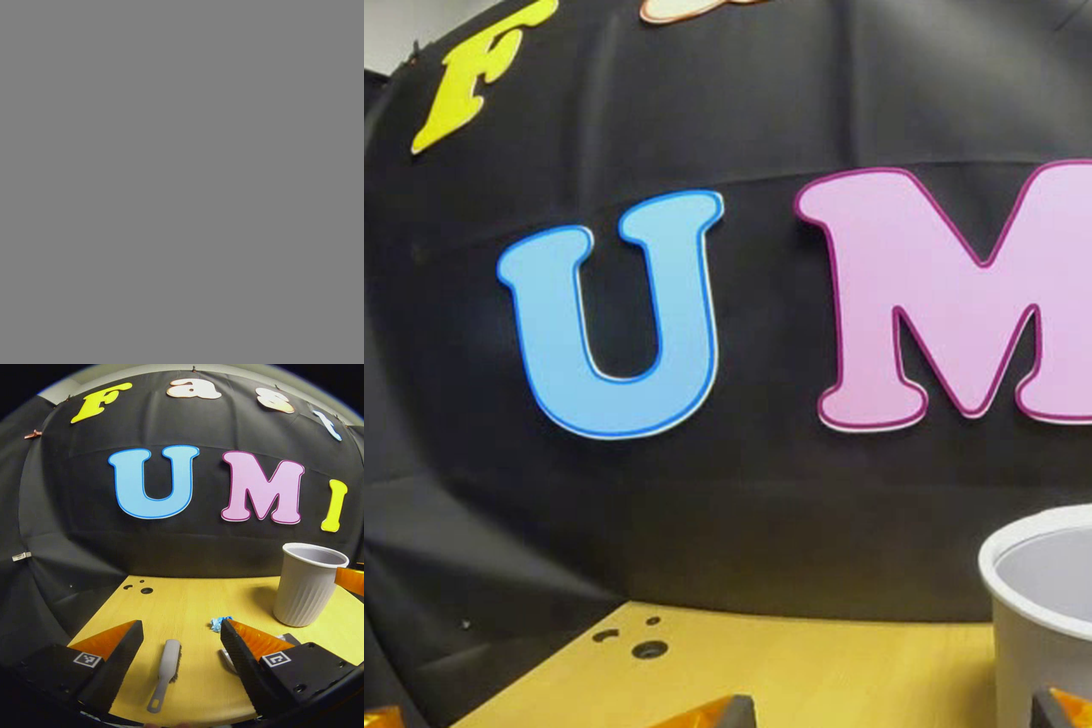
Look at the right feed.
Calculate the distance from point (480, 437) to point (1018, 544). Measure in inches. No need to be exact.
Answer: 29 inches
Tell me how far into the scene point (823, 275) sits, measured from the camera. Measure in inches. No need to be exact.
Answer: 21 inches
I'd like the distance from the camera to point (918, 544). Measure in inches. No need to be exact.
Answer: 20 inches
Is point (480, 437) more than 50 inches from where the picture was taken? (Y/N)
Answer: N
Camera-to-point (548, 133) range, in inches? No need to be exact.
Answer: 27 inches
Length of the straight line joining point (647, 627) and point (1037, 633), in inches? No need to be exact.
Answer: 25 inches
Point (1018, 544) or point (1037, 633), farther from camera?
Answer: Point (1018, 544)
